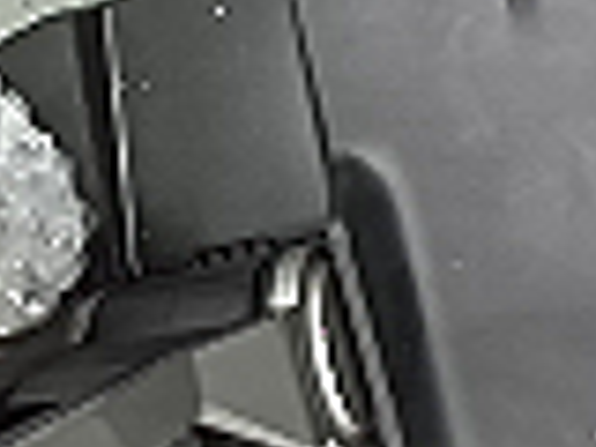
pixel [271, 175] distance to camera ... 19.5 inches.
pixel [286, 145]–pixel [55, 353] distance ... 8.5 inches.
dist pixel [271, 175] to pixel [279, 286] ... 5.3 inches.
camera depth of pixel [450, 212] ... 16.5 inches.
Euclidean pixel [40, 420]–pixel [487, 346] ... 10.5 inches.
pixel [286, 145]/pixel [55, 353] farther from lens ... Pixel [286, 145].
